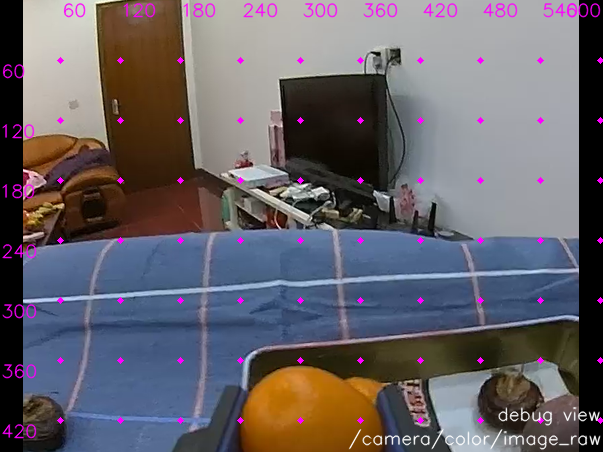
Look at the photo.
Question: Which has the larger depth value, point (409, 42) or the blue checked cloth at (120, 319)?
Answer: Depth comparison of point (409, 42) and the blue checked cloth at (120, 319): the farther is point (409, 42).

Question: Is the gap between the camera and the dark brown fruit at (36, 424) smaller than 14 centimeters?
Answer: no

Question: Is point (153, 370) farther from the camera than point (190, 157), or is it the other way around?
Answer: As for point (153, 370) and point (190, 157), the farther away is point (190, 157).

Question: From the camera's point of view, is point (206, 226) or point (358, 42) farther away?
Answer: Of point (358, 42) and point (206, 226), the more remote from the camera is point (206, 226).

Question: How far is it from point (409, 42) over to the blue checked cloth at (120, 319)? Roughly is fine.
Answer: As the crow flies, point (409, 42) to the blue checked cloth at (120, 319) is 150 centimeters.

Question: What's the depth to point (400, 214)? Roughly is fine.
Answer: Seen from the camera, point (400, 214) lies at a depth of 140 centimeters.

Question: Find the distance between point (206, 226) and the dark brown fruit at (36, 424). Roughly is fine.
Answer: distance from point (206, 226) to the dark brown fruit at (36, 424) is roughly 285 centimeters

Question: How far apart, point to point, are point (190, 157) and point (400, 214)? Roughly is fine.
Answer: The Euclidean distance from point (190, 157) to point (400, 214) measures 336 centimeters.

